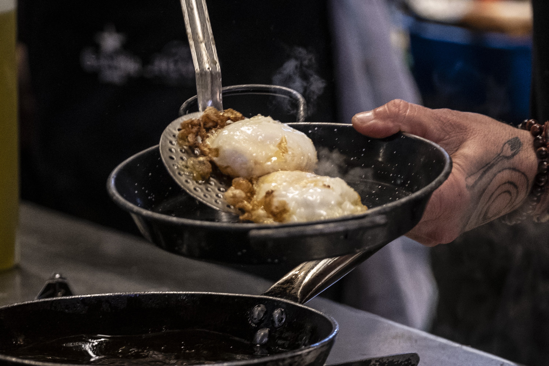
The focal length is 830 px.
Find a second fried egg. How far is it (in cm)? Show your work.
Pixel: (261, 149)
Edge pixels: (208, 146), (315, 150)
Span in the image = √((315 - 208)² + (150 - 146)²) = 107 px
Physical span ≈ 8.5 cm
Depth = focal length × physical span / span in the image = 830 × 8.5 / 107 = 65.9 cm
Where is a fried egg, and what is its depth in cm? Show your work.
Pixel: (294, 198)
Edge pixels: (225, 196), (360, 199)
Span in the image = √((360 - 225)² + (199 - 196)²) = 135 px
Physical span ≈ 10.0 cm
Depth = focal length × physical span / span in the image = 830 × 10.0 / 135 = 61.5 cm
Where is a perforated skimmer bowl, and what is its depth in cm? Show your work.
Pixel: (185, 175)
Edge pixels: (164, 130), (235, 214)
Span in the image = √((235 - 164)² + (214 - 130)²) = 110 px
Physical span ≈ 8.7 cm
Depth = focal length × physical span / span in the image = 830 × 8.7 / 110 = 65.6 cm
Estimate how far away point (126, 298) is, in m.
0.662
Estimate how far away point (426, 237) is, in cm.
84.5
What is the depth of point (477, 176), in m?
0.817
